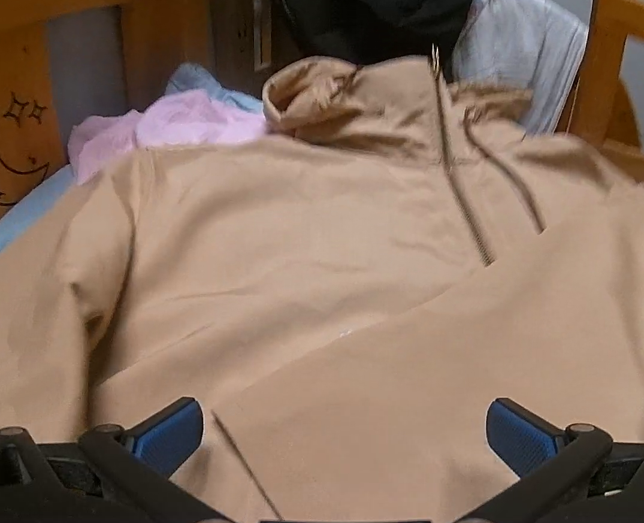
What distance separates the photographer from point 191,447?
0.409 feet

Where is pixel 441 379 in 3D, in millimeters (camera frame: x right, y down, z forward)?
(55, 55, 197)

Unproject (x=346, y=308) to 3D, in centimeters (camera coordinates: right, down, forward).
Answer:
(1.3, 2.5, 23.0)

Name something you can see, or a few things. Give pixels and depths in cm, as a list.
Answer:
- tan hoodie (317, 263): 25.4 cm

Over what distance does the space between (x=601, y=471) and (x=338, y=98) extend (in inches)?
14.36

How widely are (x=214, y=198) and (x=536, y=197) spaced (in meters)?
0.247

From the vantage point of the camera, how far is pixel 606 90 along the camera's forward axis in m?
0.448

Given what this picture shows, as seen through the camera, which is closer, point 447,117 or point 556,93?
point 447,117

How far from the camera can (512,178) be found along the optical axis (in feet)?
1.145

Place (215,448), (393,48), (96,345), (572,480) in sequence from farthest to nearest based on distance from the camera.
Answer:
(393,48), (96,345), (215,448), (572,480)

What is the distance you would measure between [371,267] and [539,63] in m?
0.801

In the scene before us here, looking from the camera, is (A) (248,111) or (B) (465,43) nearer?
(A) (248,111)

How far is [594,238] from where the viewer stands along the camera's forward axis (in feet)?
0.910

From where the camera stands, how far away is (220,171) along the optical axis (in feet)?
0.976

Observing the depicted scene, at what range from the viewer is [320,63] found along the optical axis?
0.409 m

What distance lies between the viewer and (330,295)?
23.4 cm

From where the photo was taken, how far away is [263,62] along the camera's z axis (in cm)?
89.1

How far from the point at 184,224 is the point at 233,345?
9.8 cm
